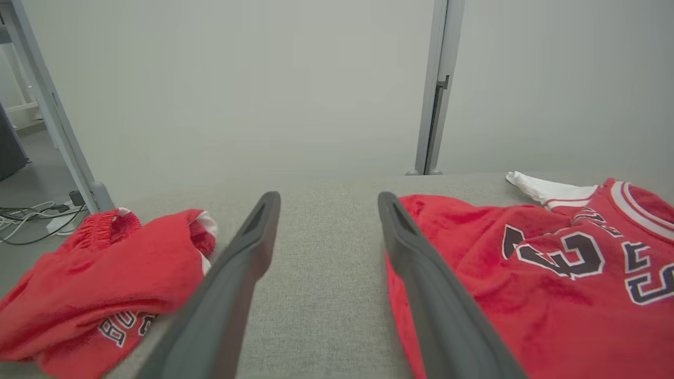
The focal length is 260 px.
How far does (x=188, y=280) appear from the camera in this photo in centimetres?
20.7

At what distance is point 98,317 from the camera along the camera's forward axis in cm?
17.4

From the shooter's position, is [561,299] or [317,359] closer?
[317,359]

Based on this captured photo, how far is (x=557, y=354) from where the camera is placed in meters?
0.172

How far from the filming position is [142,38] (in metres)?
0.593

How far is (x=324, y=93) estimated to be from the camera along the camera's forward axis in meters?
0.661

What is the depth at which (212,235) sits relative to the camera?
0.272 m

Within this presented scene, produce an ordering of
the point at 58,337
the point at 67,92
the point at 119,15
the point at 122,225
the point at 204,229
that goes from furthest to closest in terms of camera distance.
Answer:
1. the point at 67,92
2. the point at 119,15
3. the point at 122,225
4. the point at 204,229
5. the point at 58,337

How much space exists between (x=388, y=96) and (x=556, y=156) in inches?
21.83

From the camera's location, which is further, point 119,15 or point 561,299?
point 119,15

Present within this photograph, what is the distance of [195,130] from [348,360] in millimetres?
705

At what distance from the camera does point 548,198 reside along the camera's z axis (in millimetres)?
337

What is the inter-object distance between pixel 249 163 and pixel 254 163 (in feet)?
0.045

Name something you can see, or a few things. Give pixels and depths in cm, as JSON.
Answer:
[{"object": "jersey", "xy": [527, 285], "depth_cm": 20.4}]

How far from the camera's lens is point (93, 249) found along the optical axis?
274mm

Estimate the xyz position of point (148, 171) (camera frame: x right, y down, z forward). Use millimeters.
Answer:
(-564, -28, 755)

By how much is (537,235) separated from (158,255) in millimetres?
363

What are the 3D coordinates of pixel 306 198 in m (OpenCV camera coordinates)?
(-0.046, 0.027, 0.391)
